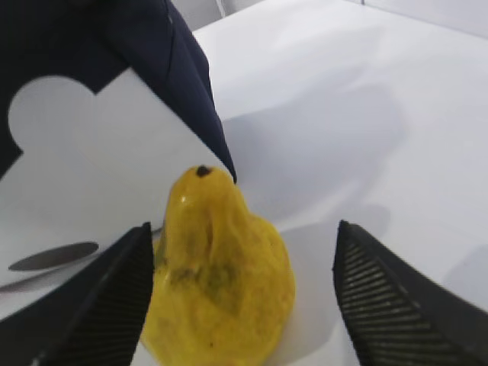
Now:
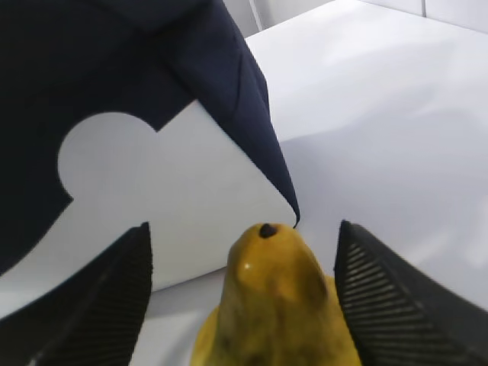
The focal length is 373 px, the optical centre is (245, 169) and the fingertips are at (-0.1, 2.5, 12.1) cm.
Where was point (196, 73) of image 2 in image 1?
[128, 44]
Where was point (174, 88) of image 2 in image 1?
[109, 57]
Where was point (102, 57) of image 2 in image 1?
[43, 27]
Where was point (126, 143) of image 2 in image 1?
[69, 104]
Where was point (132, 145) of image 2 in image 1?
[74, 105]
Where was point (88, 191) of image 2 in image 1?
[37, 145]
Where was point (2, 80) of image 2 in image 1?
out of view
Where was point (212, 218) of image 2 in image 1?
[151, 175]
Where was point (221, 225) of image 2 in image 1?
[160, 181]
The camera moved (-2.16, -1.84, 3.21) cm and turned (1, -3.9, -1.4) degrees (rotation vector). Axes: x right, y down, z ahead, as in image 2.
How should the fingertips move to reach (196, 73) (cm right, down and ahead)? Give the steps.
Match in image 1: (128, 44)
Lens distortion: small
Without the rotation = (128, 44) rotated by (-1, 3.9, 1.4) degrees = (159, 51)
Disparity in x = 159 - 196 = -37 px
Pixels from centre = 159 - 245 = -86 px
Depth = (focal length * move right - pixels from centre * move ahead) / disparity = (373 * (-2.16) - (-86) * 3.21) / (-37) = (-805.68 - (-276.06)) / (-37) = -529.62 / (-37) = 14.3 cm
Right of the camera = (x - centre x) * depth / focal length = (196 - 245) * 14.3 / 373 = -1.9 cm
Down from the camera = (y - centre y) * depth / focal length = (73 - 169) * 14.3 / 373 = -3.7 cm
From the fingertips = (right, down, depth) - fingertips = (-1.9, -3.7, 14.3) - (-0.1, 2.5, 12.1) = (-1.8, -6.2, 2.2) cm
Between the fingers? no
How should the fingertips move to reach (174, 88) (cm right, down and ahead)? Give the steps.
Match in image 1: (109, 57)
Lens distortion: small
Without the rotation = (109, 57) rotated by (-1, 3.9, 1.4) degrees = (140, 64)
Disparity in x = 140 - 174 = -34 px
Pixels from centre = 140 - 245 = -105 px
Depth = (focal length * move right - pixels from centre * move ahead) / disparity = (373 * (-2.16) - (-105) * 3.21) / (-34) = (-805.68 - (-337.05)) / (-34) = -468.63 / (-34) = 13.8 cm
Right of the camera = (x - centre x) * depth / focal length = (174 - 245) * 13.8 / 373 = -2.6 cm
Down from the camera = (y - centre y) * depth / focal length = (88 - 169) * 13.8 / 373 = -3.0 cm
From the fingertips = (right, down, depth) - fingertips = (-2.6, -3.0, 13.8) - (-0.1, 2.5, 12.1) = (-2.5, -5.5, 1.7) cm
Between the fingers? no
